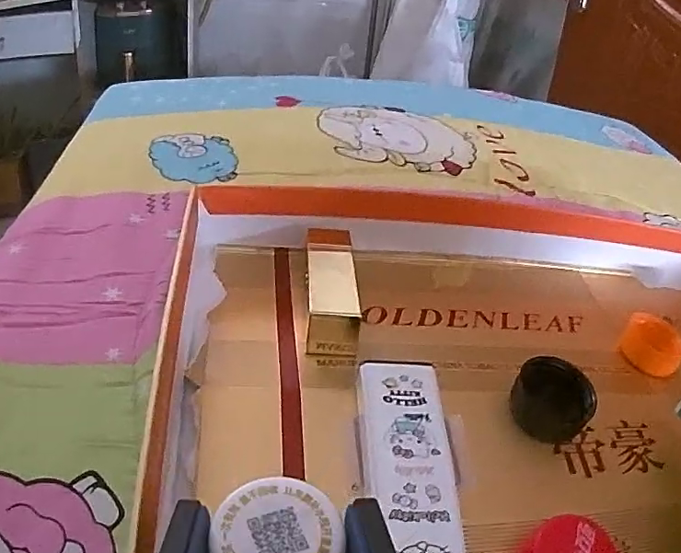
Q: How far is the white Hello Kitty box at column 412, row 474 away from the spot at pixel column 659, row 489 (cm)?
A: roughly 9.8cm
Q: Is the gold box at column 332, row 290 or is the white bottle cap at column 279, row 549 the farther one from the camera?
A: the gold box
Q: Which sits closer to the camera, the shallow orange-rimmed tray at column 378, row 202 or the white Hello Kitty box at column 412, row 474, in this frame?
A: the white Hello Kitty box
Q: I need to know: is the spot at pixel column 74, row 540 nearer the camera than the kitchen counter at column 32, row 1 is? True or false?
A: true
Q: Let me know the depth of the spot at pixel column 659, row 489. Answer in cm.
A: roughly 16.6cm
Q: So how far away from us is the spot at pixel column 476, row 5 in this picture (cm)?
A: roughly 135.8cm
